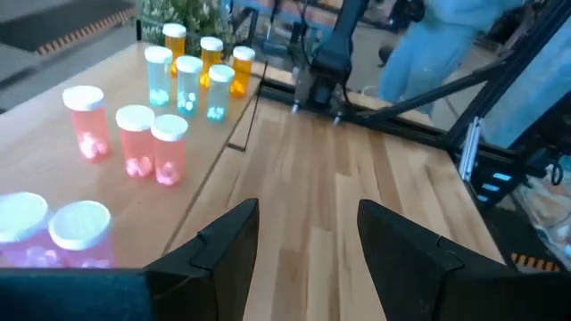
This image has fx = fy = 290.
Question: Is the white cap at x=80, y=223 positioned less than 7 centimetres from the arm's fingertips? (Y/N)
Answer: N.

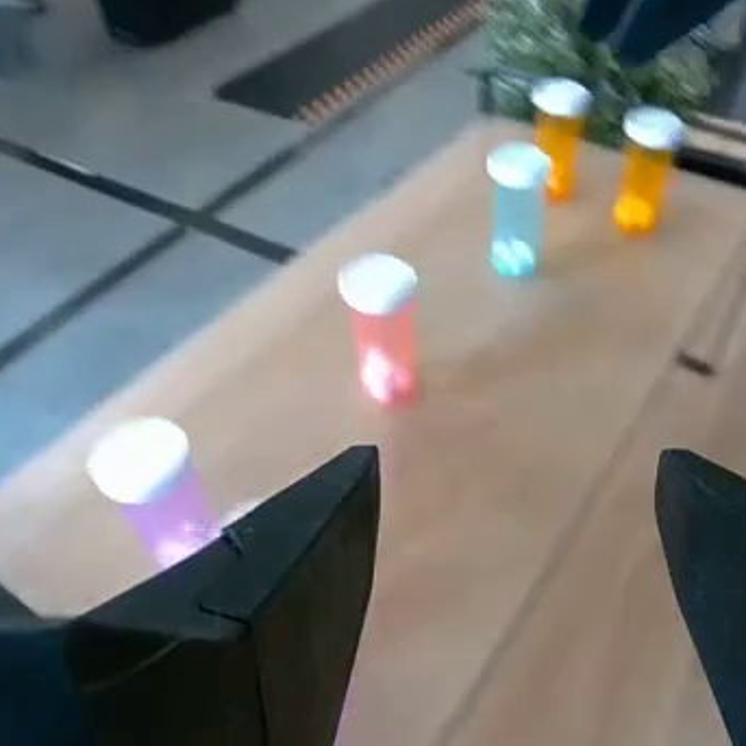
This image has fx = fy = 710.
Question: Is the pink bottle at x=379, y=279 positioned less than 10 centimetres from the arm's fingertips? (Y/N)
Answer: N.

